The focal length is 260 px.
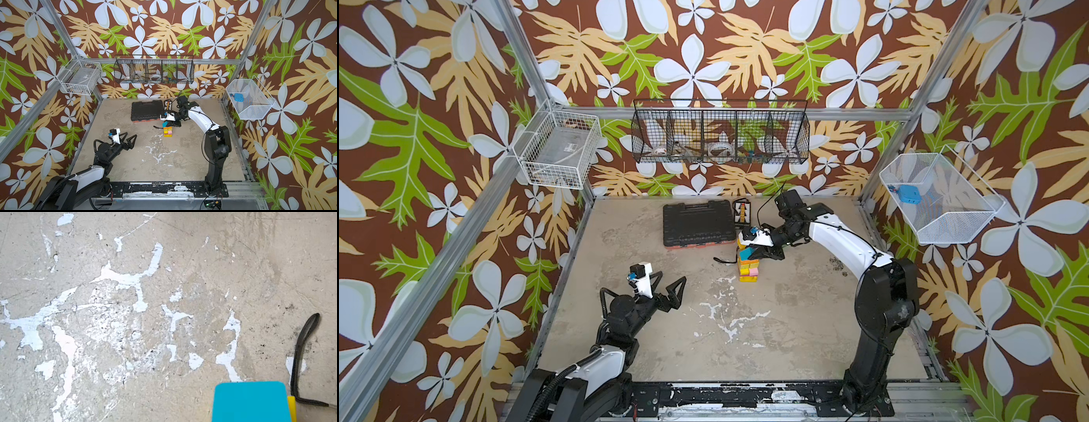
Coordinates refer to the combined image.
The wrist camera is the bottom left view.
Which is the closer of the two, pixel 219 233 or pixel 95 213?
pixel 219 233

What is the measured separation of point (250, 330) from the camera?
0.825 ft

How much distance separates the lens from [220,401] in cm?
10.1

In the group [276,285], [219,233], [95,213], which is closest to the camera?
[276,285]

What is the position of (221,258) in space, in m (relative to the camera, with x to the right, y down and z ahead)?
(0.057, -0.059, 0.274)

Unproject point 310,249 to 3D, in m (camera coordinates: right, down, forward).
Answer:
(0.157, -0.072, 0.261)

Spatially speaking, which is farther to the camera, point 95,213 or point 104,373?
point 95,213

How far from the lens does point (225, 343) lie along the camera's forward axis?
253mm

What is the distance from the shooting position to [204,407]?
0.795ft

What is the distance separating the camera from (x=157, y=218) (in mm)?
296

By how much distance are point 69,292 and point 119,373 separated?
88 millimetres

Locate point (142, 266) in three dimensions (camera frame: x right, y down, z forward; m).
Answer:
(-0.022, -0.049, 0.284)

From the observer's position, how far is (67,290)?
11.36 inches

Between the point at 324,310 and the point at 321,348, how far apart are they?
0.126ft

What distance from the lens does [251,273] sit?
266 mm

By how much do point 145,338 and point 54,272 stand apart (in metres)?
0.108

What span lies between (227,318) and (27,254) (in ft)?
0.665

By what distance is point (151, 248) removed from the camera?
0.288 meters

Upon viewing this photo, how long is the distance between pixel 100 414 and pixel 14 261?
163 mm

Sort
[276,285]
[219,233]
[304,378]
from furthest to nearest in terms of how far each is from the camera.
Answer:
[219,233]
[276,285]
[304,378]

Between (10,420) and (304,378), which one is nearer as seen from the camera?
(304,378)

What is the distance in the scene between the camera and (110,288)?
283 mm

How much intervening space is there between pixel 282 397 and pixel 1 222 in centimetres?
32.1
